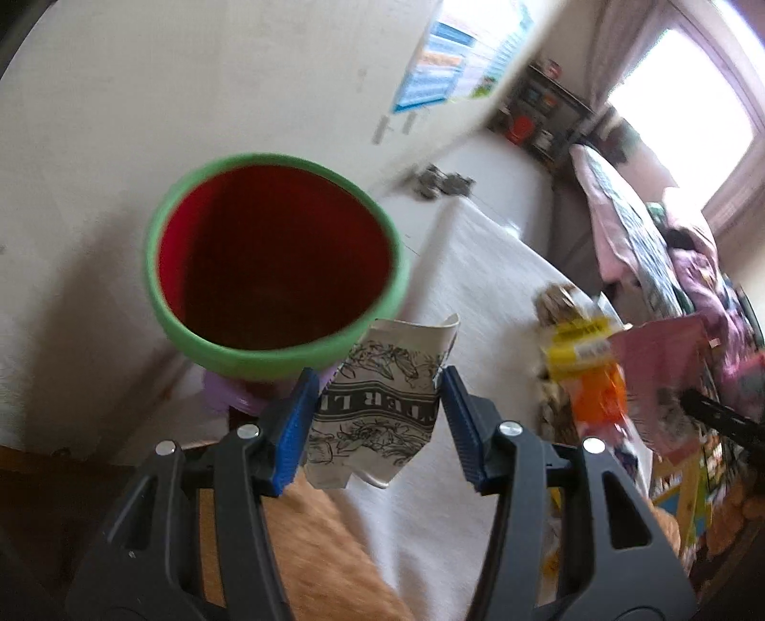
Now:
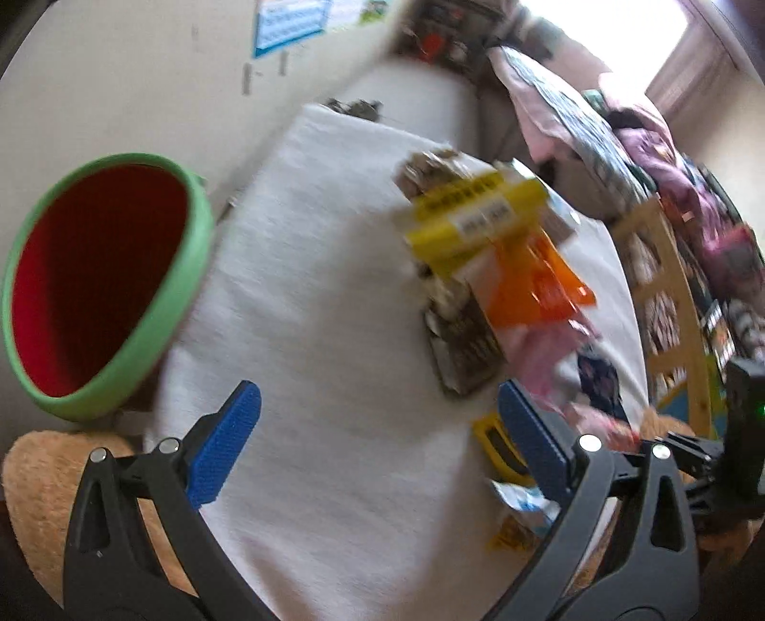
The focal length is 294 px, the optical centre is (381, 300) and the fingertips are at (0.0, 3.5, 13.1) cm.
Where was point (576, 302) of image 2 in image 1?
[624, 413]
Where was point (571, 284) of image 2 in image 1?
[624, 400]
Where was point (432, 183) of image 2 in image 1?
[563, 316]
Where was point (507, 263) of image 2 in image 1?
[591, 380]
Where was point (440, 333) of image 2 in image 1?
[550, 421]
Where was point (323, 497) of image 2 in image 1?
[462, 522]
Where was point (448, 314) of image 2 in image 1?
[556, 408]
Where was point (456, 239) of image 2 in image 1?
[574, 360]
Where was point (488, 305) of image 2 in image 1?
[573, 405]
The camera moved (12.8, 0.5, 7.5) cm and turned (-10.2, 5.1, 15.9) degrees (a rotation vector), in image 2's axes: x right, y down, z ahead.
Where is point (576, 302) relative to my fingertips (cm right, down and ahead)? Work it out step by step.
Same point in image 1: (624, 413)
Lens distortion: too large to triangulate
Depth ≈ 20.5 cm
Right of the camera ≈ 16.2 cm
Down from the camera ≈ 0.1 cm
From the fingertips = (right, down, depth) - fingertips = (16.2, 0.1, 20.5) - (0.0, 3.5, 13.1) = (16.2, -3.4, 7.4) cm
If I closed now, would that point be between the fingertips? no
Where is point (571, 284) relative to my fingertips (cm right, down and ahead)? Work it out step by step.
Same point in image 1: (624, 400)
Lens distortion: too large to triangulate
Depth ≈ 21.1 cm
Right of the camera ≈ 16.1 cm
Down from the camera ≈ -1.4 cm
From the fingertips = (right, down, depth) - fingertips = (16.1, -1.4, 21.1) - (0.0, 3.5, 13.1) = (16.1, -4.9, 8.0) cm
If I closed now, would that point be between the fingertips? no
